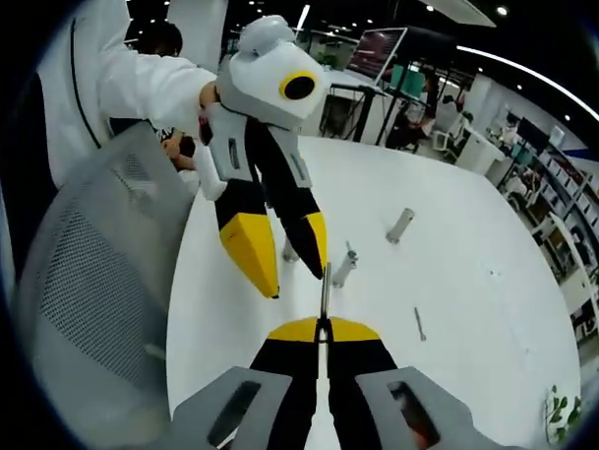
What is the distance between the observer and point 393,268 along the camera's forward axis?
0.953 ft

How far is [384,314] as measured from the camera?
23.7cm

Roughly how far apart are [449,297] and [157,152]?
510 millimetres

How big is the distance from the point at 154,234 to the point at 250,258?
233 millimetres

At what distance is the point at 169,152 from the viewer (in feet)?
1.974

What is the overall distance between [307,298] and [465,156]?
3.589 m

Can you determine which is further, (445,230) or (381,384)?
(445,230)

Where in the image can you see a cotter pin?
(325, 286)

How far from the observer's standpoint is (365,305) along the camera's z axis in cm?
24.4

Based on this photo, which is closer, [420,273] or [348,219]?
[420,273]

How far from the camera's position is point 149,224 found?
0.241 metres

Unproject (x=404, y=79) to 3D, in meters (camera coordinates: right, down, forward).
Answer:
(0.866, -1.247, 1.293)

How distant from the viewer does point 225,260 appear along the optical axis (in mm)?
263

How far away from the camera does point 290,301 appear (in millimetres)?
238

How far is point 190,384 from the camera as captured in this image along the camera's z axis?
14.9 cm

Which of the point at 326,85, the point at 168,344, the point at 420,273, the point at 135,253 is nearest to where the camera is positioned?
the point at 326,85

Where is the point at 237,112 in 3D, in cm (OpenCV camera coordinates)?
(-4.6, -8.0, 13.1)

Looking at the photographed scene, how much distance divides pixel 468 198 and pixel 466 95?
5209 millimetres
